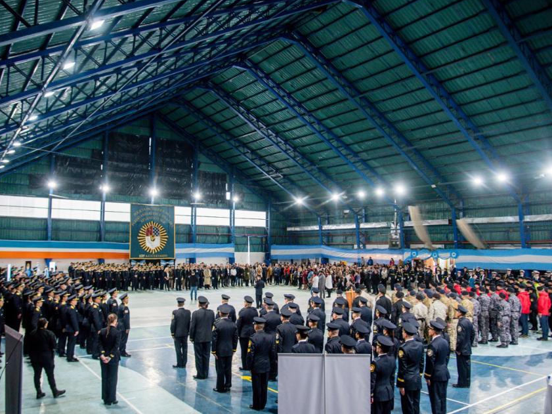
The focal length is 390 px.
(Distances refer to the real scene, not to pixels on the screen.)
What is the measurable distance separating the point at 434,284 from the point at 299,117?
1474 centimetres

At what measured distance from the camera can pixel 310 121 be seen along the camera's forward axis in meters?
29.7

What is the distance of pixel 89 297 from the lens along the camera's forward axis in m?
11.0

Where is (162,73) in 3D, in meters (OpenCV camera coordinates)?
(-6.01, -7.08, 20.20)

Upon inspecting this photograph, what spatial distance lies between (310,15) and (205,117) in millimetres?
15378

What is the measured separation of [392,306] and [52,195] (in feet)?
97.5

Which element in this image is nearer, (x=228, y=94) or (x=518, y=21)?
(x=518, y=21)

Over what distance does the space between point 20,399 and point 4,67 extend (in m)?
11.3

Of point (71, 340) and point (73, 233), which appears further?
point (73, 233)

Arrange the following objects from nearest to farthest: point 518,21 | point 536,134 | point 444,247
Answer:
point 518,21 → point 536,134 → point 444,247

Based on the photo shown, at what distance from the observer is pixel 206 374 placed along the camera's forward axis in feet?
29.8

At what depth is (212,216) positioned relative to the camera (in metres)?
40.1

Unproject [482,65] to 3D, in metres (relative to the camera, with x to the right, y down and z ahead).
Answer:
(10.84, -7.48, 20.97)

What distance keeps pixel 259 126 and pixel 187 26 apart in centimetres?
1696

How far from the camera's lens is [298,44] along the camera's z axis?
23905mm

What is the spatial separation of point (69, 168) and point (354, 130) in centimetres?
2357

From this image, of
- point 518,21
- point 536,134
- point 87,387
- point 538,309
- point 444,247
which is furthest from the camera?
point 444,247

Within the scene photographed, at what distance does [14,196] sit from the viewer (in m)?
30.2

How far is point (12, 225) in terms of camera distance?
30013mm

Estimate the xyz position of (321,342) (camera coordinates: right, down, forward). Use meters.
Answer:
(0.91, 2.71, 7.78)

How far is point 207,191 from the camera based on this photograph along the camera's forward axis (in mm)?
39211

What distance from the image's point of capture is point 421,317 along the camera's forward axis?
35.6 ft

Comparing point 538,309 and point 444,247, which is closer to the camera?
point 538,309
